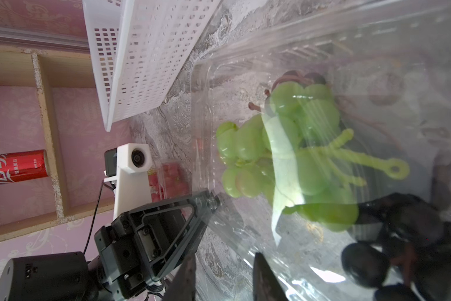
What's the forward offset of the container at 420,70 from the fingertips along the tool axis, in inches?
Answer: 1.9 inches
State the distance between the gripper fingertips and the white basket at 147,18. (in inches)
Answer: 7.3 inches
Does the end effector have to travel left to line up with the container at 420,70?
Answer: no
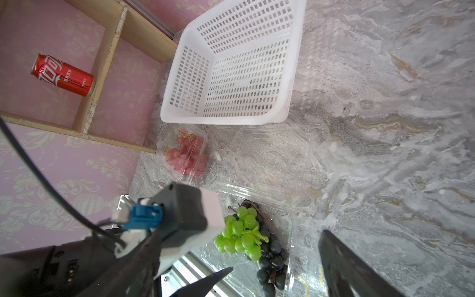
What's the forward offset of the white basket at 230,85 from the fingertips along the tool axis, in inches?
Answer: 16.3 inches
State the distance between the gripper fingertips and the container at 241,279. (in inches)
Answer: 11.5 inches
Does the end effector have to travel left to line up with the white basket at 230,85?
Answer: yes
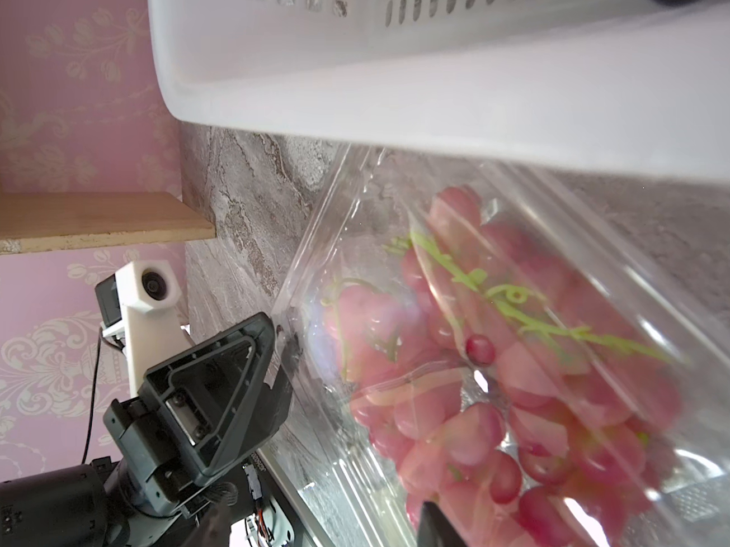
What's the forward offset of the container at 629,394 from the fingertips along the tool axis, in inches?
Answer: 1.7 inches
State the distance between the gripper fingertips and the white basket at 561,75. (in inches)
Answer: 3.8 inches
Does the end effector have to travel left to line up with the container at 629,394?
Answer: no
